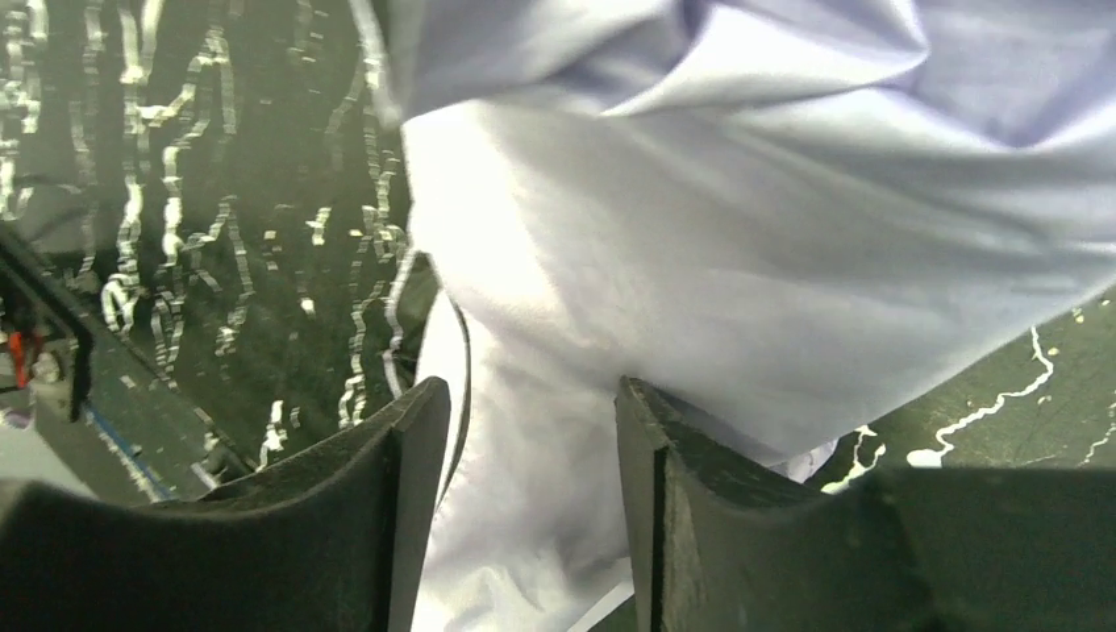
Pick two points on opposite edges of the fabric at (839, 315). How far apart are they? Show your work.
Physical size ≈ 14.3 cm
Endpoints: (466, 315), (1054, 315)
Size in the image = 1054 − 466 = 588 px
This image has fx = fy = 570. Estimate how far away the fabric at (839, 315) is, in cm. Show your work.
Depth = focal length × physical size / size in the image = 570 × 14.3 / 588 = 13.9 cm
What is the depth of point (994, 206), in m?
0.12
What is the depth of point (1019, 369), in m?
0.13
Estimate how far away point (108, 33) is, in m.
0.27
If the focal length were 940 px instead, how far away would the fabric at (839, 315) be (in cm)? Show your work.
Depth = focal length × physical size / size in the image = 940 × 14.3 / 588 = 22.9 cm
